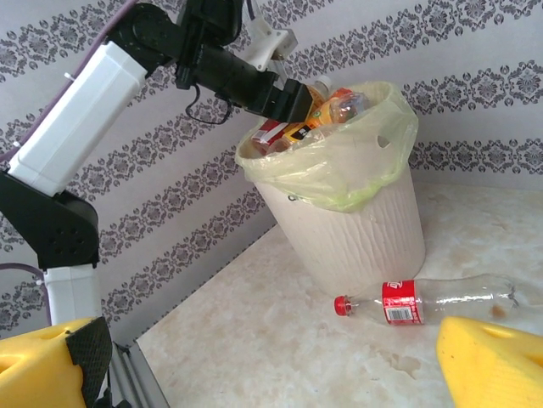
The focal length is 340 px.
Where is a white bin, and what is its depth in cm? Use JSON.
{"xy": [349, 251], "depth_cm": 50.5}
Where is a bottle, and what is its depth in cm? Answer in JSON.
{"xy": [487, 297], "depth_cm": 42.3}
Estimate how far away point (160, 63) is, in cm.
37.7
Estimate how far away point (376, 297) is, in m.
0.49
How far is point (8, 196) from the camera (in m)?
0.34
